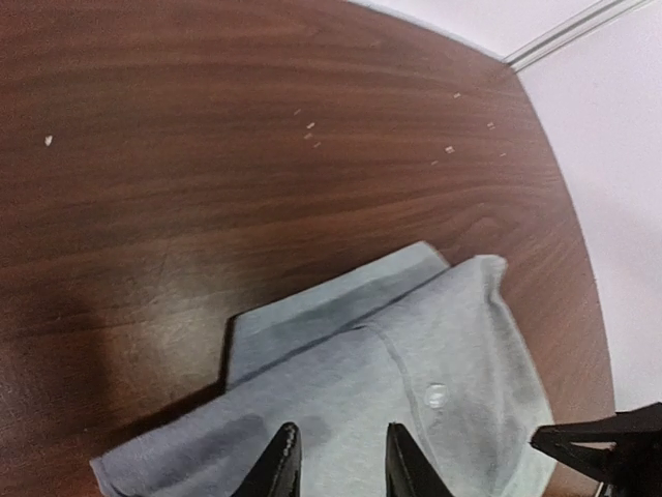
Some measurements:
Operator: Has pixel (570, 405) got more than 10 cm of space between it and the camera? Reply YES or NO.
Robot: YES
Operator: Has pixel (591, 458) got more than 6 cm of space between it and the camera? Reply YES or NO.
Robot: YES
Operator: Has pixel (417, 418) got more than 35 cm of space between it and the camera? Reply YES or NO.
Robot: NO
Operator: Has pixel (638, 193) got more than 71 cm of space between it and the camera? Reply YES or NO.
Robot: NO
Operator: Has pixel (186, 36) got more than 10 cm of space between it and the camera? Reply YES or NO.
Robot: YES
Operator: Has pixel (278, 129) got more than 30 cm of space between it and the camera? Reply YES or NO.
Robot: NO
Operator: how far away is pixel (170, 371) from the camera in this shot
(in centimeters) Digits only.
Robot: 12.7
